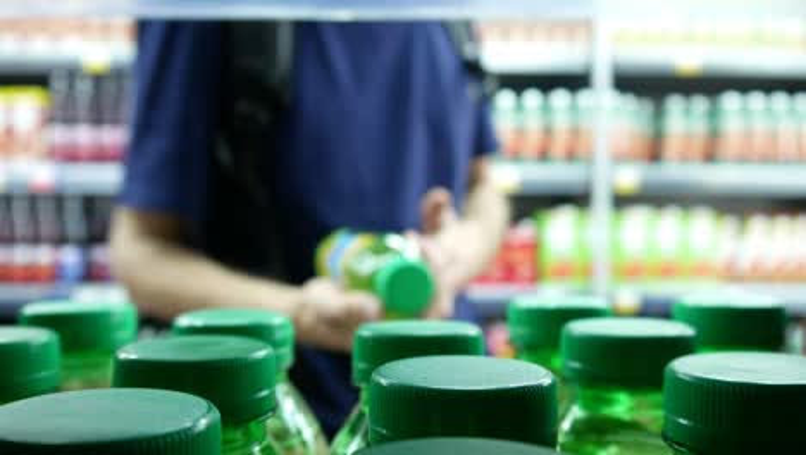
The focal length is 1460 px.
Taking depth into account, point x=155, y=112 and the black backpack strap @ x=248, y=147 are 0.4 feet apart.
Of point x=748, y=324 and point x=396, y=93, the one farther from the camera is point x=396, y=93.
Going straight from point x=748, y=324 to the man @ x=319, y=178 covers 2.2 feet.
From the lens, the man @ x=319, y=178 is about 5.9 feet away.
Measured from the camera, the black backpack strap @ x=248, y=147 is 5.7 feet away.
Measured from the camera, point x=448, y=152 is 6.2 feet away.
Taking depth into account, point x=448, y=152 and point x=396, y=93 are 0.4 feet apart.
